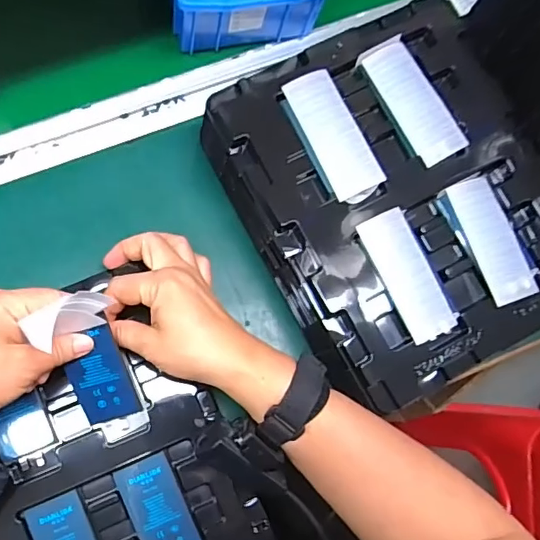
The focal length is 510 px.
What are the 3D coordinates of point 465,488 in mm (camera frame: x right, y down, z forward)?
(129, 150, 344)

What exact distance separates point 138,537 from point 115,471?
2.10 inches

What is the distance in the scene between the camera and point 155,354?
0.344m

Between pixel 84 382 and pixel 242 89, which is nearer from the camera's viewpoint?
pixel 84 382

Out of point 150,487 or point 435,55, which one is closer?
point 150,487

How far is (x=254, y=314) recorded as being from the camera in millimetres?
431

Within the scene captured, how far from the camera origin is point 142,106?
0.471 m

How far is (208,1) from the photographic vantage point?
1.454 ft

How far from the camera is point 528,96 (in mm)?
503

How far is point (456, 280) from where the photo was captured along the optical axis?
0.433 meters

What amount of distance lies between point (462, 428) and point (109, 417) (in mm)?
708

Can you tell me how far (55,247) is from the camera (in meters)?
0.413

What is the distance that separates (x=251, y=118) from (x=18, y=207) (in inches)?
8.04

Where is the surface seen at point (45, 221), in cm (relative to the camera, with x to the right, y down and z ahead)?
(-19.3, -3.9, 42.1)

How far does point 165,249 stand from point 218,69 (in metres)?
0.197

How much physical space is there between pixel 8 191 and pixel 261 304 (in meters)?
0.235

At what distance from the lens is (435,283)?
1.387ft

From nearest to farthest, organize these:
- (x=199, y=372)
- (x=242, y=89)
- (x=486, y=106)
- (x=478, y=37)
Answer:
1. (x=199, y=372)
2. (x=242, y=89)
3. (x=486, y=106)
4. (x=478, y=37)

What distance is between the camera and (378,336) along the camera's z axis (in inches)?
15.56

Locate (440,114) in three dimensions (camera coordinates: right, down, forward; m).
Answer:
(0.126, -0.113, 0.459)

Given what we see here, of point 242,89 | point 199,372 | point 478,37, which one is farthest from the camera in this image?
point 478,37

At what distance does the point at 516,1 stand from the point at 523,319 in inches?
9.98

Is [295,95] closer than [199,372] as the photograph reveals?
No
